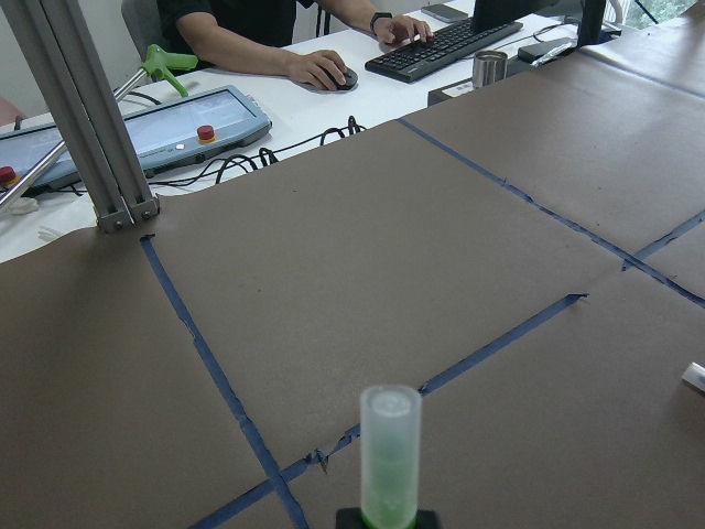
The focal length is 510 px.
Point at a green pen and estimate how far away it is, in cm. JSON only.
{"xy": [390, 457], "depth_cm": 13.3}
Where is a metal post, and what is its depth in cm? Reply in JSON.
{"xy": [84, 110], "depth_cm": 50.6}
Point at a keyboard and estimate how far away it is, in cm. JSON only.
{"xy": [442, 43], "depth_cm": 121.1}
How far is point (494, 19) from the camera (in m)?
0.922
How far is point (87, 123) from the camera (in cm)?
51.4
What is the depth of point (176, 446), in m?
0.390
